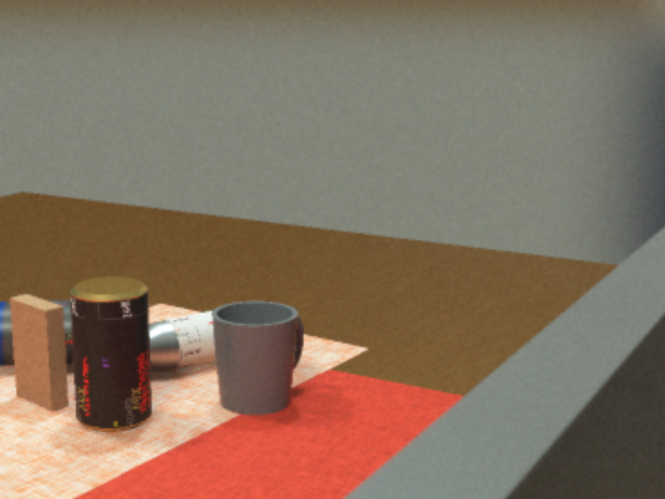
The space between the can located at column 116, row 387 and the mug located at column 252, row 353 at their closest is 5.8 centimetres.
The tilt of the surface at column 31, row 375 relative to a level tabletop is 90°.
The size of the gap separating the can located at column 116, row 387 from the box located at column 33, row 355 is 2.1 centimetres.
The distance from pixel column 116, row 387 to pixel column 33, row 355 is 10.6 centimetres.
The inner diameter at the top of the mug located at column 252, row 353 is 6.8 centimetres.
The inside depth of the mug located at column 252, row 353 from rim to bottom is 8.0 centimetres.
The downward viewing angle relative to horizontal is 13°.
